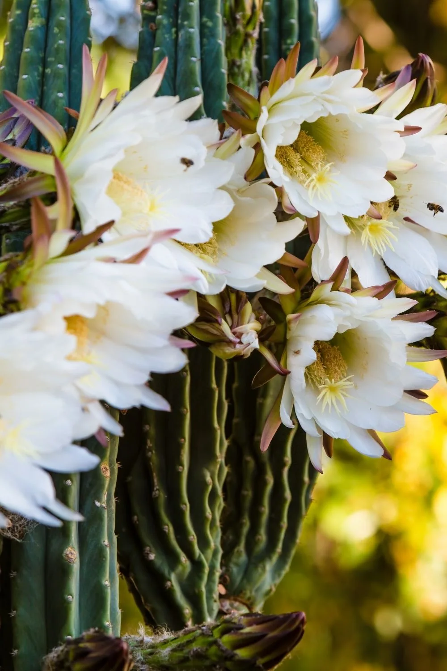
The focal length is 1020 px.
[request] I'm curious how wide the flower center near (330, 376) is.
[reply] 3.6cm.
[request] Would a ruler show the flower bud near (226, 324) as wider than 3cm? (yes/no)
[reply] Yes.
[request] Find the true width of the large white bloom near (352, 368).
[reply] 14.7cm.
